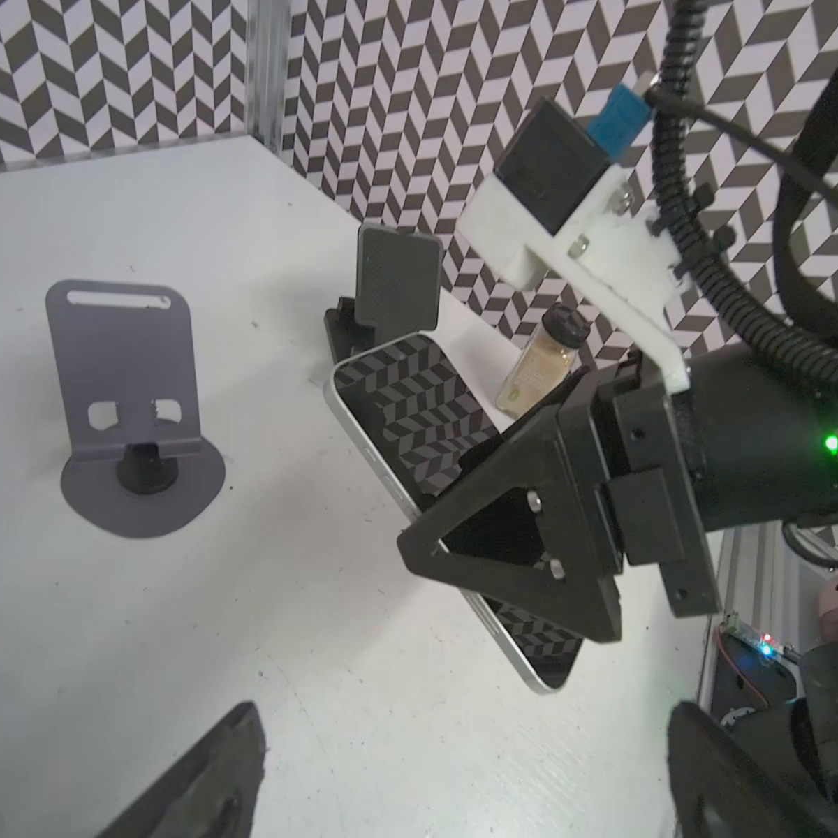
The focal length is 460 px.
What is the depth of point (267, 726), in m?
0.252
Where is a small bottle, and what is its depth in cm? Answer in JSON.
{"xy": [547, 359], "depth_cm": 41.0}
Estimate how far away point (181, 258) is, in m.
0.422
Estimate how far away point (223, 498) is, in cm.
31.3
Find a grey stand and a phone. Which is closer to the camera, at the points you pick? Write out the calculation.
Grey stand: at (142, 475), depth ~ 29.4 cm
Phone: at (413, 417), depth ~ 18.9 cm
Compare the depths: 18.9 < 29.4
Answer: phone
